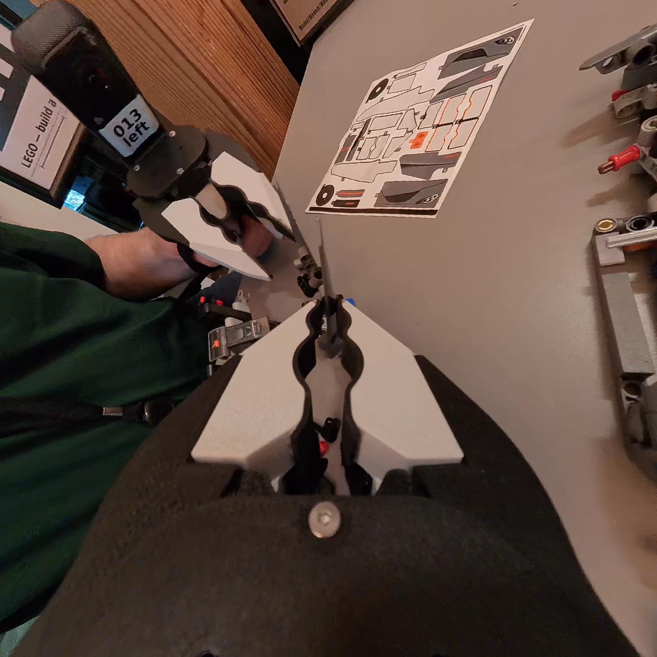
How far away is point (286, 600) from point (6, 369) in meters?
0.325

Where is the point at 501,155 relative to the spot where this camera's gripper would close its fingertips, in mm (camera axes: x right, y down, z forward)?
(111, -97, 26)

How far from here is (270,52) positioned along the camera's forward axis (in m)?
0.524

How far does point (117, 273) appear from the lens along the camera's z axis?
0.392 m

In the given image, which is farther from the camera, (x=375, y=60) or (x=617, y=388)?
(x=375, y=60)

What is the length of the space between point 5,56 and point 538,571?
0.792m

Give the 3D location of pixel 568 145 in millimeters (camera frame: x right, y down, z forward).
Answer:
(135, -103, 155)

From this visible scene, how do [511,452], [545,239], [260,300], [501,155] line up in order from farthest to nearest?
[260,300], [501,155], [545,239], [511,452]

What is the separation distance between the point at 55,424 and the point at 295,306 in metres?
0.227

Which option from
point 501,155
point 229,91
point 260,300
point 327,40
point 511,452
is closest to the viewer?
point 511,452

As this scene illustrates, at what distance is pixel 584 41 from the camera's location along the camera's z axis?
16.9 centimetres

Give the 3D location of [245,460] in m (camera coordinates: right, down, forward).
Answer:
(-0.019, 0.030, 0.063)

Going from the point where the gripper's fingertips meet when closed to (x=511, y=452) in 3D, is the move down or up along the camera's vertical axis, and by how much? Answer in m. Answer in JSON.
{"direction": "down", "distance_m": 0.044}

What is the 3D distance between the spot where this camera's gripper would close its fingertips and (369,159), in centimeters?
18.3

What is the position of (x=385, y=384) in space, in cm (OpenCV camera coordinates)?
(1.7, 1.7, 8.3)

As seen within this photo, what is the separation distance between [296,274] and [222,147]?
4.58 inches

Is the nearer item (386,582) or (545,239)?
(386,582)

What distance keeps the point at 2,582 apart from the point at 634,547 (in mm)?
366

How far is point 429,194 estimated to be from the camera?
0.205 m

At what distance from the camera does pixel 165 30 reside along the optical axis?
400 millimetres

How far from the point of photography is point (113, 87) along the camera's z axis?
0.178 metres

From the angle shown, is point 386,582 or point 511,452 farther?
point 511,452

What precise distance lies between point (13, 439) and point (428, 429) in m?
0.310

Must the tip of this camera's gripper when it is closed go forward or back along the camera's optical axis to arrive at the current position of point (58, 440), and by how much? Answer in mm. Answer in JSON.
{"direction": "forward", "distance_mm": 82}

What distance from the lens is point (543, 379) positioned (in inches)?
5.07

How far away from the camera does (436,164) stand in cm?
20.9

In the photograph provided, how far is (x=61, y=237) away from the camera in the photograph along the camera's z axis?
36.1cm
